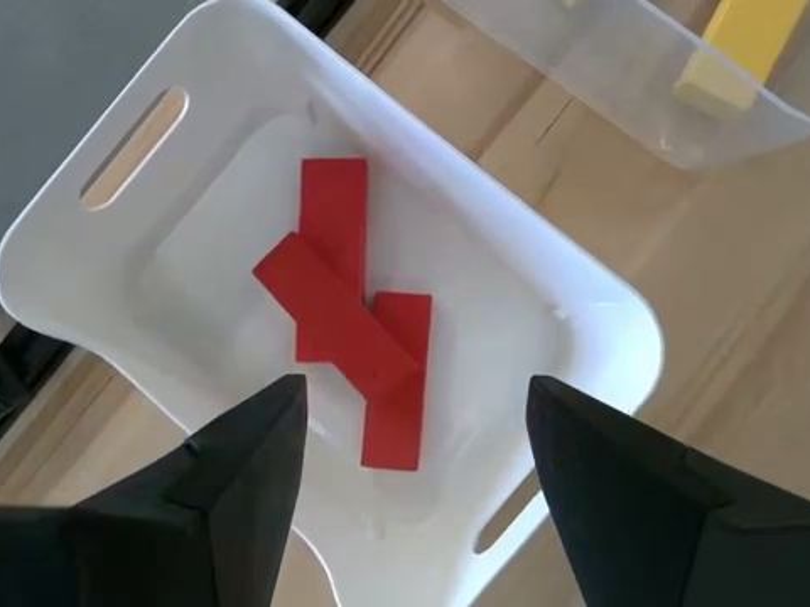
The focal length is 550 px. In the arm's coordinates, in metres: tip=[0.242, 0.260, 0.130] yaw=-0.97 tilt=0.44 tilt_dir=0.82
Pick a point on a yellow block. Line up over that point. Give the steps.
Yellow block: at (750, 31)
Going straight down, the gripper lands at: (432, 374)
Error right in the picture ≈ 0.137 m
Error up in the picture ≈ 0.147 m
Picture right, in the arm's axes = (cos(yaw), sin(yaw)) = (cos(-0.97), sin(-0.97)) = (0.565, -0.825)
Picture up, in the arm's axes = (-sin(yaw), cos(yaw)) = (0.825, 0.565)
Move = error right × picture right + error up × picture up = 0.137 × (0.565, -0.825) + 0.147 × (0.825, 0.565) = (0.199, -0.030) m
Target = tip + move = (0.242, 0.260) + (0.199, -0.030) = (0.441, 0.230) m
Distance to move = √(0.199² + (-0.030)²) = 0.201 m
Lined up to begin with (within 0.02 m)? 0.201 ≥ 0.02, so no
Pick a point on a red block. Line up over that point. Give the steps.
Red block: at (394, 410)
Going straight down, the gripper lands at: (432, 374)
Error right in the picture ≈ -0.017 m
Error up in the picture ≈ -0.015 m
Picture right, in the arm's axes = (cos(yaw), sin(yaw)) = (cos(-0.97), sin(-0.97)) = (0.565, -0.825)
Picture up, in the arm's axes = (-sin(yaw), cos(yaw)) = (0.825, 0.565)
Move = error right × picture right + error up × picture up = -0.017 × (0.565, -0.825) + (-0.015) × (0.825, 0.565) = (-0.022, 0.006) m
Target = tip + move = (0.242, 0.260) + (-0.022, 0.006) = (0.220, 0.266) m
Distance to move = √((-0.022)² + 0.006²) = 0.023 m
Lined up to begin with (within 0.02 m)? 0.023 ≥ 0.02, so no
